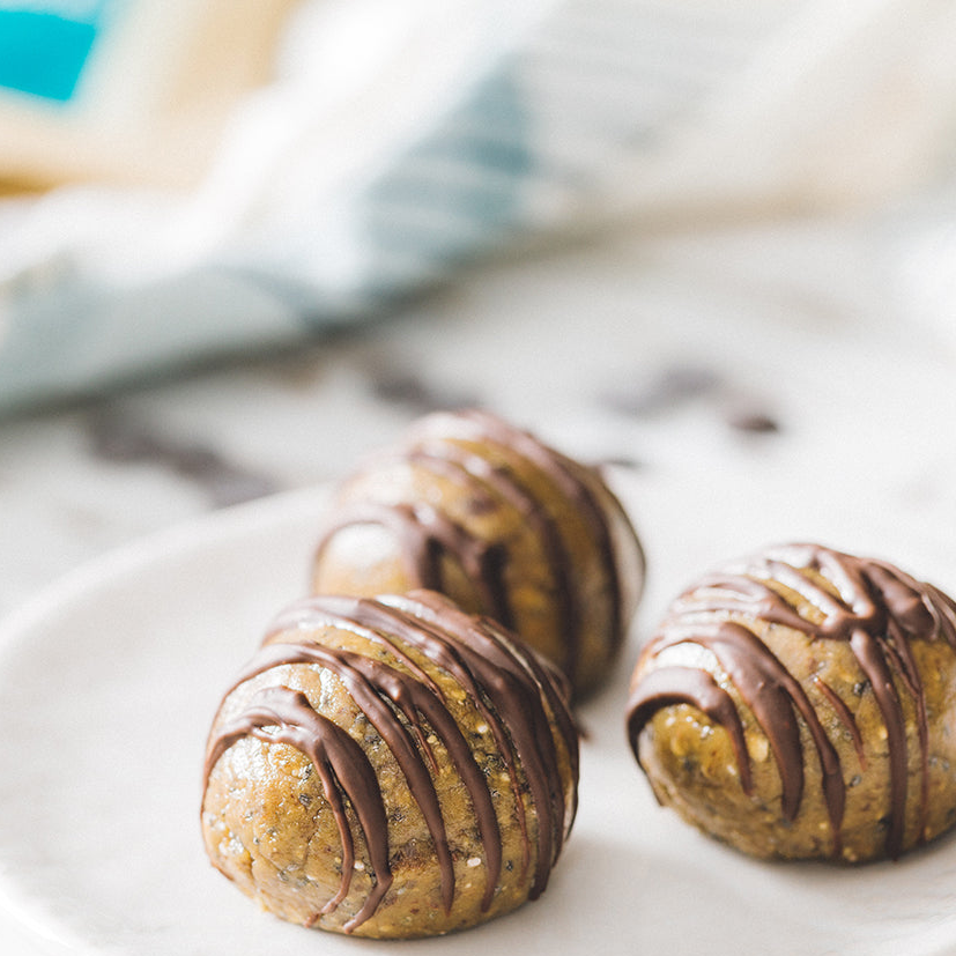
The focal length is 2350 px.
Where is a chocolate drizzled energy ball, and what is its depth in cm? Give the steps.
Pixel: (392, 769)
Opposite edges: (205, 786), (576, 751)
Apparent size = sqrt((576 - 205)**2 + (786 - 751)**2) = 373 px
Physical size ~ 3.8 cm
Distance from the camera = focal length * physical size / apparent size = 2350 * 3.8 / 373 = 23.9 cm
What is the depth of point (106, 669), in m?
0.29
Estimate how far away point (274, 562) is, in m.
0.31
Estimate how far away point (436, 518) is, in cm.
27.1
